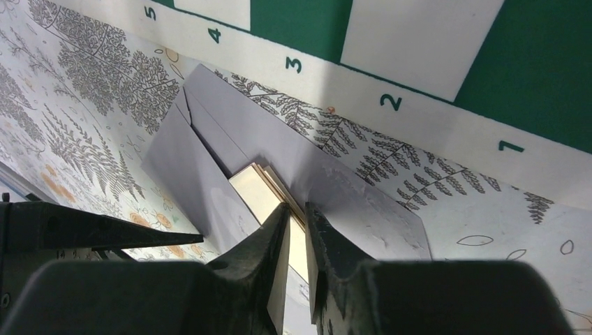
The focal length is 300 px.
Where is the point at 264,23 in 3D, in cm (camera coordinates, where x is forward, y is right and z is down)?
(10.7, -1.2, -5.2)

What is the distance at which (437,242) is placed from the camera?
0.122 m

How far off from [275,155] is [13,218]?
4.59 inches

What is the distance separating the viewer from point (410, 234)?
12.7 cm

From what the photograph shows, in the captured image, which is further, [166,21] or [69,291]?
[166,21]

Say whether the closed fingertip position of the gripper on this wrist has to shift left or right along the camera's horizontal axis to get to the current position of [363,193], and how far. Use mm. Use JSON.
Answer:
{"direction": "right", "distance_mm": 28}

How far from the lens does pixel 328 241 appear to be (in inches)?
3.63

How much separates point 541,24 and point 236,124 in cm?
11.5

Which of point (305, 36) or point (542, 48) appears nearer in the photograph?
point (542, 48)

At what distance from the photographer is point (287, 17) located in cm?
10.1

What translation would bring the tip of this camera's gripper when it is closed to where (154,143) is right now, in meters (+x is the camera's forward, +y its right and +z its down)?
(0.047, -0.094, -0.036)

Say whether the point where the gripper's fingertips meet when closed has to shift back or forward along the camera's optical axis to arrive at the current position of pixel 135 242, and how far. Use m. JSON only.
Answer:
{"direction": "forward", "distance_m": 0.037}

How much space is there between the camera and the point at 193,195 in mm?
208

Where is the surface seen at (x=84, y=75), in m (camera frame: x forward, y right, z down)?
(0.194, -0.139, -0.062)

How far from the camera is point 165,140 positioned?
0.187 m

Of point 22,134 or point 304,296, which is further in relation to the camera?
point 22,134

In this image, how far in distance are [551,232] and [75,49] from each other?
9.99 inches

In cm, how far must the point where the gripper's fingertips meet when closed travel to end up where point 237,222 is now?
6.4

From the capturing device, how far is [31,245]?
0.425 feet

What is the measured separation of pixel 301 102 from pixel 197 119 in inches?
2.65

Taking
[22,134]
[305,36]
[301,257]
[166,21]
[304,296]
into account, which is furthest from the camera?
[22,134]

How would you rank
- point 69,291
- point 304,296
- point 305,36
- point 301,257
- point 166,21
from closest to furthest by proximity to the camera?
point 69,291
point 305,36
point 166,21
point 301,257
point 304,296

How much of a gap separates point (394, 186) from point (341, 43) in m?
0.057

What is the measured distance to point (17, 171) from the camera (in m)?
0.481

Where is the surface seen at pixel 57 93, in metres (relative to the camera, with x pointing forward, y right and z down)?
(0.234, -0.189, -0.060)

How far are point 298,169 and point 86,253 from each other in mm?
127

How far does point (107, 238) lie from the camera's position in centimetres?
17.2
